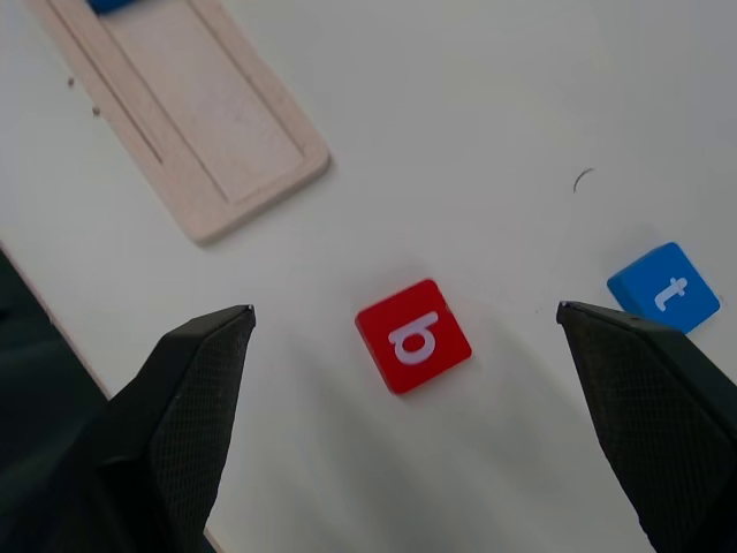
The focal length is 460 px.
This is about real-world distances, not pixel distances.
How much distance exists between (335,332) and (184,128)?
3.89 inches

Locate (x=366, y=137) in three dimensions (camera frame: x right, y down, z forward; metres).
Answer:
(0.002, -0.057, 0.184)

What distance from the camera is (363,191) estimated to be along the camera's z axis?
0.18 meters

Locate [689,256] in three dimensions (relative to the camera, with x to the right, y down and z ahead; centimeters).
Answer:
(13.4, -0.9, 18.5)

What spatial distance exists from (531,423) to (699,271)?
0.320 feet

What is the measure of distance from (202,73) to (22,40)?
0.07 m

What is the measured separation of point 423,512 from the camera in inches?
6.10

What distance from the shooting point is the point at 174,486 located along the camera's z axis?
62 mm

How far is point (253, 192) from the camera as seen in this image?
172mm

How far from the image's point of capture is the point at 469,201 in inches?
7.14

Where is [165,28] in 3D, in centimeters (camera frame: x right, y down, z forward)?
(-8.0, -10.2, 18.4)

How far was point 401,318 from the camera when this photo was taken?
0.15 m

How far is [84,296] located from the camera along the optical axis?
164 mm

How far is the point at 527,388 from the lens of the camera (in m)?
0.16

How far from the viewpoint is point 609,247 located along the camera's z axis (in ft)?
0.60

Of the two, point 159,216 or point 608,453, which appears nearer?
point 608,453

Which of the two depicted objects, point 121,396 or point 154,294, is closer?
point 121,396

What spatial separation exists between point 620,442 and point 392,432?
8.9 centimetres

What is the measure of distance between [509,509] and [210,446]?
4.88 inches

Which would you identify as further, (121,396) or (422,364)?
(422,364)

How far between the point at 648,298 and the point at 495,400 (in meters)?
0.07
